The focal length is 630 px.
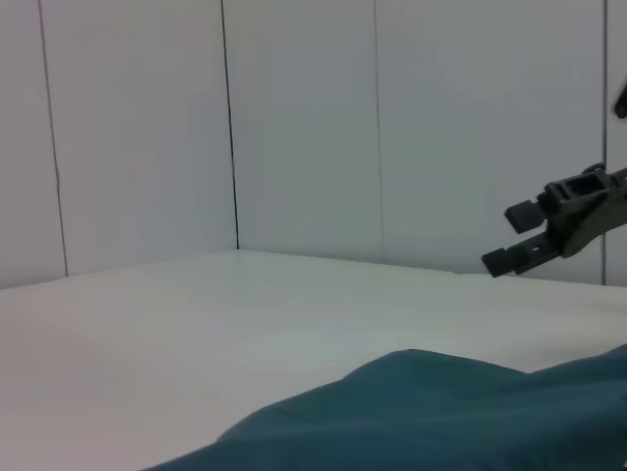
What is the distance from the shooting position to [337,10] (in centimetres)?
115.5

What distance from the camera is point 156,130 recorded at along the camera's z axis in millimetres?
1251

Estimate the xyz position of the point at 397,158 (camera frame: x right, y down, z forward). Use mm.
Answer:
(147, -134, 1099)

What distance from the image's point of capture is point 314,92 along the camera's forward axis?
1.212m

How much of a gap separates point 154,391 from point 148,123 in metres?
0.817

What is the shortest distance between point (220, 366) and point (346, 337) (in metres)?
0.138

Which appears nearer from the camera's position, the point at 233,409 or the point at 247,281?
the point at 233,409

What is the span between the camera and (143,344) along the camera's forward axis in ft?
2.226

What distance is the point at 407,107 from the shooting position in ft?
3.528

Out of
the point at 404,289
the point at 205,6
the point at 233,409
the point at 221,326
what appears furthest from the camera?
the point at 205,6

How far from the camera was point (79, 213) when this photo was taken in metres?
1.144

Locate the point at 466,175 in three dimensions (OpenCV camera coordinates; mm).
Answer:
(244, -96, 1013)

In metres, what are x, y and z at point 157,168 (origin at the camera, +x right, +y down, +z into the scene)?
(-0.309, -0.134, 1.254)

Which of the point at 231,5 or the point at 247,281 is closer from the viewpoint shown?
the point at 247,281

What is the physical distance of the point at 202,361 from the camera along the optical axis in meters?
0.600

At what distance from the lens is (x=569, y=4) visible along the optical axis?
871 mm

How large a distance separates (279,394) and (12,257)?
74.8 centimetres

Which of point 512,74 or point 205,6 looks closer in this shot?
point 512,74

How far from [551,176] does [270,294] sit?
439 millimetres

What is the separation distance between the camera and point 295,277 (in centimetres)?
101.9

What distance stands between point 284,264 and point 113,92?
454mm

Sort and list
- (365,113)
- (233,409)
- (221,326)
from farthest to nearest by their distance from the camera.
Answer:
(365,113) → (221,326) → (233,409)

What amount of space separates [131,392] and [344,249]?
0.717 meters
